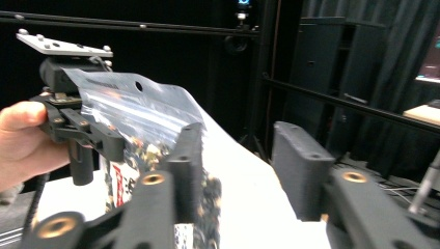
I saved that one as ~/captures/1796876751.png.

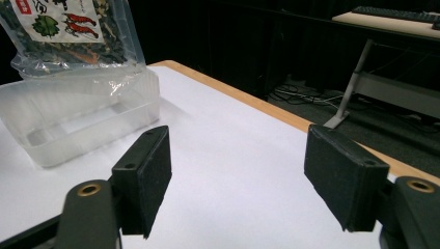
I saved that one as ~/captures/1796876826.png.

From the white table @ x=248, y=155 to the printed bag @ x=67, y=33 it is 32.4 centimeters.
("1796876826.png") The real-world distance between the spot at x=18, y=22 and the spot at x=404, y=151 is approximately 184.6 centimeters.
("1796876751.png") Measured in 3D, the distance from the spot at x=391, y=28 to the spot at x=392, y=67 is 28.3 centimeters.
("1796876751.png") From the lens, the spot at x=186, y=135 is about 10.1 centimeters away.
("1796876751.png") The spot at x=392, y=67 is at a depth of 172.7 centimeters.
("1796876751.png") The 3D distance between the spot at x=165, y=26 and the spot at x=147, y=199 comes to 122.1 centimeters.
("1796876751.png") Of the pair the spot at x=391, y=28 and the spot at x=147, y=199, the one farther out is the spot at x=391, y=28.
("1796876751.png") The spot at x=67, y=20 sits 92.6 centimeters from the camera.
